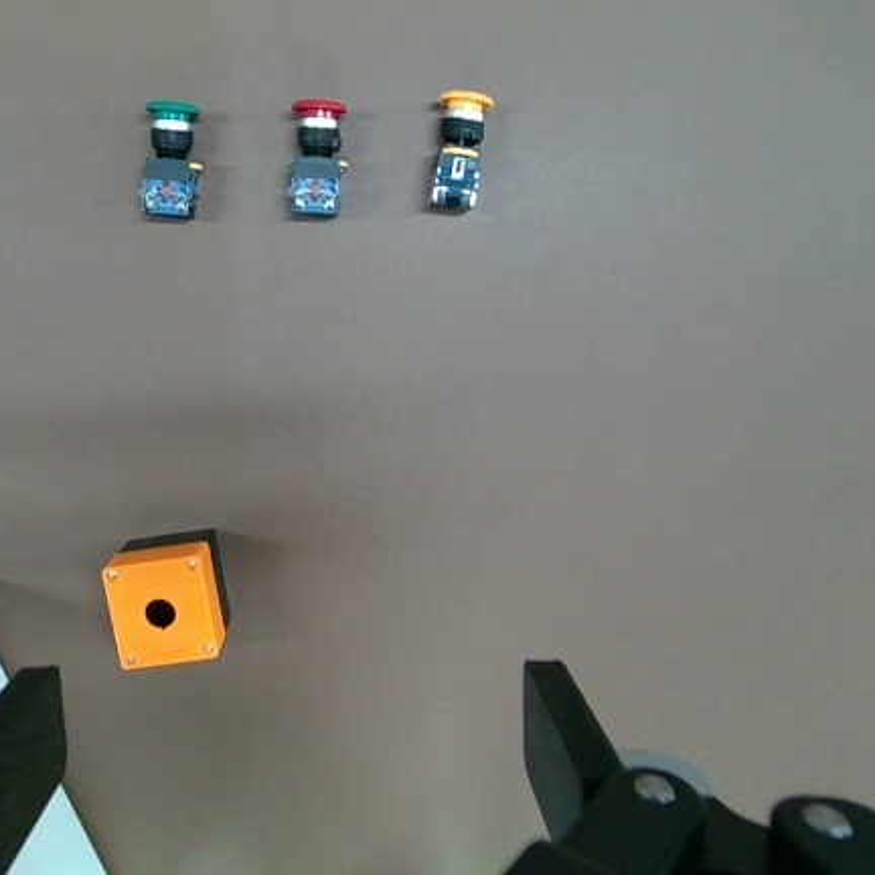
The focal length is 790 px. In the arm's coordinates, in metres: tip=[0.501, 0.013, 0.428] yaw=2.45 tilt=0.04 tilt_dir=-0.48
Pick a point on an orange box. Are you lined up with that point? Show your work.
Orange box: pixel (167, 596)
Where the gripper would land: (350, 398)
Offset right in the image ≈ -0.130 m
Offset up in the image ≈ -0.132 m
Image right, in the arm's axes = (cos(yaw), sin(yaw)) = (cos(2.45), sin(2.45)) = (-0.770, 0.638)
Image up, in the arm's axes = (-sin(yaw), cos(yaw)) = (-0.638, -0.770)
Move = offset right · image right + offset up · image up = -0.130 · (-0.770, 0.638) + (-0.132) · (-0.638, -0.770) = (0.184, 0.019) m
Target = tip + move = (0.501, 0.013) + (0.184, 0.019) = (0.685, 0.032) m
Distance to move = √(0.184² + 0.019²) = 0.185 m
Lined up (within 0.02 m)? 0.185 ≥ 0.02, so no
